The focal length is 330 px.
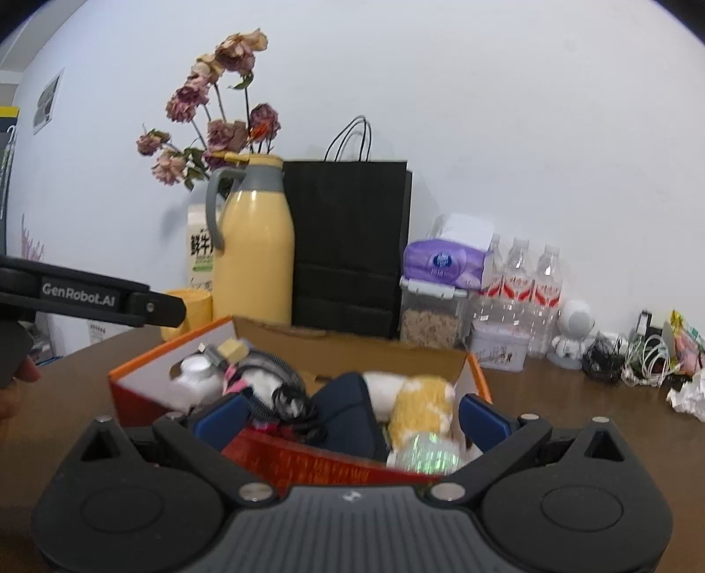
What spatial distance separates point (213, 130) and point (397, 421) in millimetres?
542

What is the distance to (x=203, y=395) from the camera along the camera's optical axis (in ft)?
0.84

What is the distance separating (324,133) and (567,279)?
1.962 feet

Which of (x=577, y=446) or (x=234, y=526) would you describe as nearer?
(x=234, y=526)

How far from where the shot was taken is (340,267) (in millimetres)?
584

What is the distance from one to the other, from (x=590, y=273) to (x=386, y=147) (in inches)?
19.61

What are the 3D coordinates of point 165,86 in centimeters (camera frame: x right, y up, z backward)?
(-59.2, 72.7, -70.4)

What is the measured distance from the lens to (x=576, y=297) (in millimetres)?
566

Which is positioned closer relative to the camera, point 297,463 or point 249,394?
point 297,463

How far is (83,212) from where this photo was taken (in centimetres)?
92.2

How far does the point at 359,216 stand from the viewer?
552mm

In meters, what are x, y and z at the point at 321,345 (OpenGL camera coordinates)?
(-0.042, -0.035, -0.418)

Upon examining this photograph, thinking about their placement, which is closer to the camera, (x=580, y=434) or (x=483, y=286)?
(x=580, y=434)

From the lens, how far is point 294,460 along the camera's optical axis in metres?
0.19

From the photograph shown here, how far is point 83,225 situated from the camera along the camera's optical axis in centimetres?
93.6

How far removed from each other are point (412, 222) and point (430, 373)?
352mm

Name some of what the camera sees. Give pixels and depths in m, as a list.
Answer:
- white bottle [193, 375]: 0.262 m
- orange-rimmed cardboard box [145, 368]: 0.274 m
- white figurine [573, 331]: 0.532 m

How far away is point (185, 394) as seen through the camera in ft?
0.82
